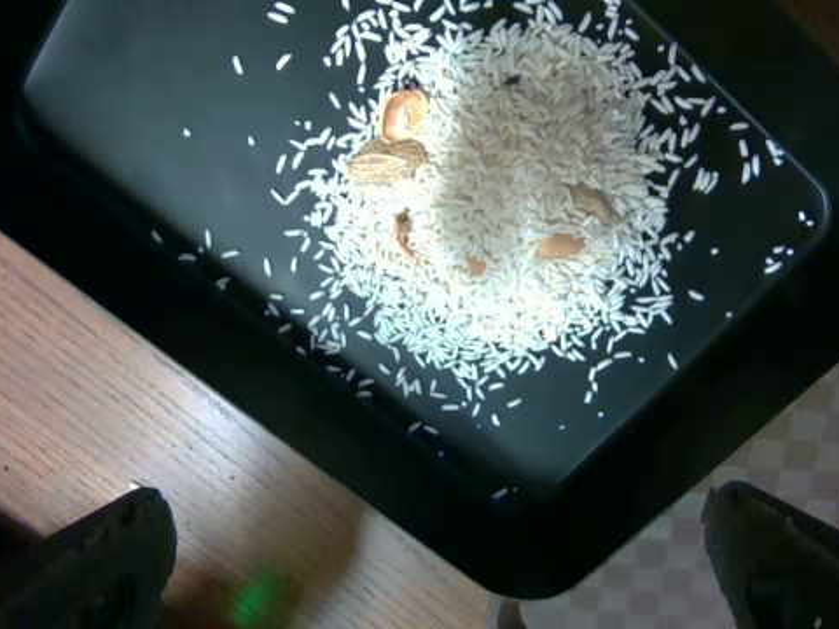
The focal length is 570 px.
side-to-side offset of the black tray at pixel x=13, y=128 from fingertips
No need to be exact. 149 millimetres to the left
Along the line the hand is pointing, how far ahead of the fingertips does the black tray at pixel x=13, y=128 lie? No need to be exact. 137 millimetres
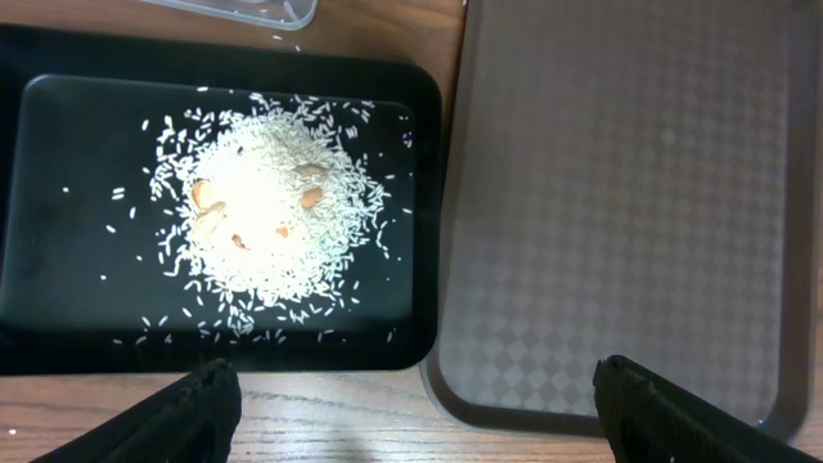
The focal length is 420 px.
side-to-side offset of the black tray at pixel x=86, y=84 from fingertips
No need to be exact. 209 millimetres to the left
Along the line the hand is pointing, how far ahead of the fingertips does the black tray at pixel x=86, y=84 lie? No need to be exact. 206 millimetres
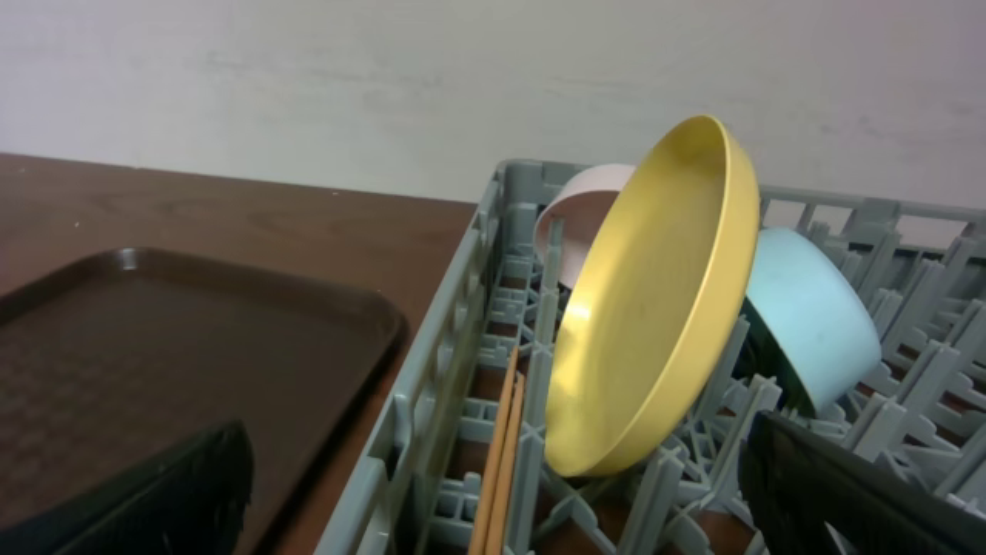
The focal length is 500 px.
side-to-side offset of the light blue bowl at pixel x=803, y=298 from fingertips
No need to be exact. 169 millimetres to the right
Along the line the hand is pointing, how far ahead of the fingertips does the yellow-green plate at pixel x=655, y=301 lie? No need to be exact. 170 millimetres
